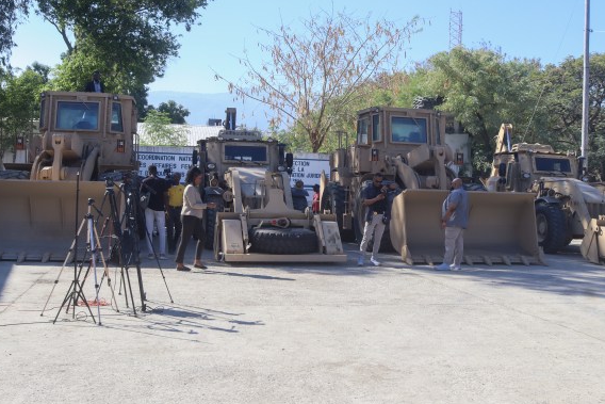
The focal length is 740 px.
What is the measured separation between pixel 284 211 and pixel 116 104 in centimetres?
441

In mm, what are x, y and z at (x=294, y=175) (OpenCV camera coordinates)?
(-255, -865, 23892)

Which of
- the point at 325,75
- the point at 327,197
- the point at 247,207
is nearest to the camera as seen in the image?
the point at 247,207

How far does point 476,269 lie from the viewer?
12.6m

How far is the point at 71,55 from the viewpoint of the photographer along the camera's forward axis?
82.9 feet

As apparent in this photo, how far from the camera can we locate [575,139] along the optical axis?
3608 centimetres

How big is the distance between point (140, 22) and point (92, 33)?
1538mm

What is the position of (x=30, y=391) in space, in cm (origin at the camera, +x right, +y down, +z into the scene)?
(-182, 126, 504)

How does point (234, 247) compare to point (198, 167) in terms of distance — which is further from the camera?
point (198, 167)

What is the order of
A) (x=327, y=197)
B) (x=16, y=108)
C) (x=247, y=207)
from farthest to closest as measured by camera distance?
(x=16, y=108), (x=327, y=197), (x=247, y=207)

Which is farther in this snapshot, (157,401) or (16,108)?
(16,108)

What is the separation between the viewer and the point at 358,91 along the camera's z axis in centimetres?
2810

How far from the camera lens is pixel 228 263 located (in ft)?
40.2

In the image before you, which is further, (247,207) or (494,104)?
(494,104)

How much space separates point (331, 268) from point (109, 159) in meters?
5.09

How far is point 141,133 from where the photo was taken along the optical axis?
128 ft

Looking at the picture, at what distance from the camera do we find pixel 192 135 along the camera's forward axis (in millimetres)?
42058

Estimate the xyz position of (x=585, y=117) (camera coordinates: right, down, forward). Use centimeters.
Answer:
(1052, -313, 2693)

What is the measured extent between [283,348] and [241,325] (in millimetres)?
987

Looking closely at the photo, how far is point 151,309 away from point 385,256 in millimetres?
7049

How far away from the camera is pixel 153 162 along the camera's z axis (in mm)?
23443

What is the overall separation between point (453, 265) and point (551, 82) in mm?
27782

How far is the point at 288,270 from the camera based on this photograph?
11764 mm
